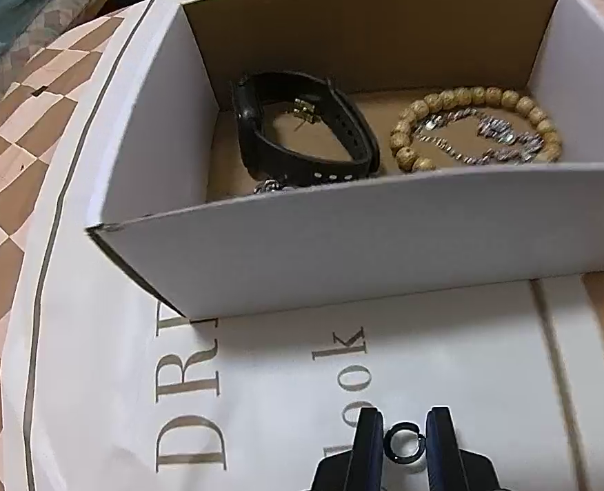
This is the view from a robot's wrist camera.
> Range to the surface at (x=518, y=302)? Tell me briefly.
14.5 centimetres, roughly.
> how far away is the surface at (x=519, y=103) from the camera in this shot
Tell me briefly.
Approximately 18.8 centimetres.
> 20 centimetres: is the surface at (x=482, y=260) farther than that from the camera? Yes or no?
No
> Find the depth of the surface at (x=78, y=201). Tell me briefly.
I'd say 21.1 centimetres.
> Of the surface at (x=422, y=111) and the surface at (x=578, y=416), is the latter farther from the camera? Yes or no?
No
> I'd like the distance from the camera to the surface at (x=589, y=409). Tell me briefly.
11.9 centimetres.
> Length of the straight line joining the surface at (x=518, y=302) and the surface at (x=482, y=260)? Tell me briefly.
My estimate is 3.1 centimetres.
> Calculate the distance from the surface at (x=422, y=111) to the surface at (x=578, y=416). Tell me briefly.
It's about 15.1 centimetres.
